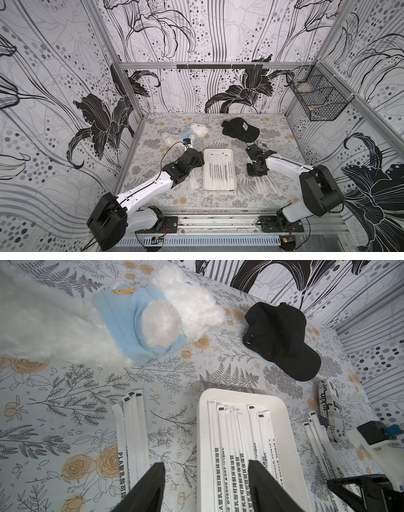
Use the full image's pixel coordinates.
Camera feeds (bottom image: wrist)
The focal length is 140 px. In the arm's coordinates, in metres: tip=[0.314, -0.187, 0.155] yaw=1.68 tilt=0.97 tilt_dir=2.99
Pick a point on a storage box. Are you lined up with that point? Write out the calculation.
Storage box: pixel (202, 426)
Spot straight below the gripper: (171, 463)
Error right in the image ≈ 0.048 m
Error up in the image ≈ 0.056 m
Image right, in the arm's axes = (cos(yaw), sin(yaw)) = (cos(1.68), sin(1.68)) = (-0.109, 0.994)
Image up, in the arm's axes = (-sin(yaw), cos(yaw)) = (-0.994, -0.109)
Move = error right × image right + error up × image up = 0.048 × (-0.109, 0.994) + 0.056 × (-0.994, -0.109) = (-0.061, 0.042) m
Target = tip + move = (0.314, -0.187) + (-0.061, 0.042) = (0.253, -0.145) m
Distance to move = √((-0.061)² + 0.042²) = 0.074 m
Lined up (within 0.02 m)? 0.074 ≥ 0.02, so no
